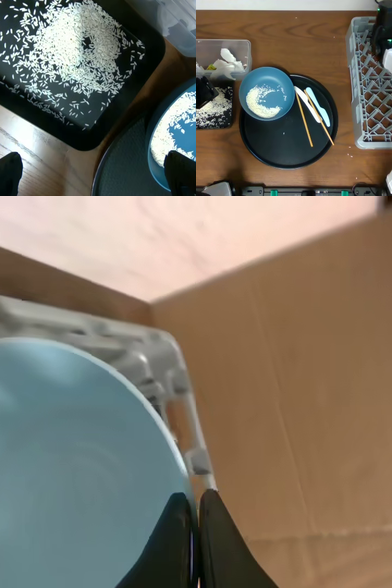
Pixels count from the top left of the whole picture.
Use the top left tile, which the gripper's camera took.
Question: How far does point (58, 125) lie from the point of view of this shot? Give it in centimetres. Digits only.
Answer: 26.7

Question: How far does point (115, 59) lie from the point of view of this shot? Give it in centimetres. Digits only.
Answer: 26.7

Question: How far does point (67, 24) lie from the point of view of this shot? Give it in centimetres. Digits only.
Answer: 24.7

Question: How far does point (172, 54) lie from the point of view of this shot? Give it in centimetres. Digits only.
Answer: 28.1

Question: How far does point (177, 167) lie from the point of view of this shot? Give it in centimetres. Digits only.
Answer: 8.4

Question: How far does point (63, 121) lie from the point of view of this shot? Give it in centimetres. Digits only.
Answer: 27.3

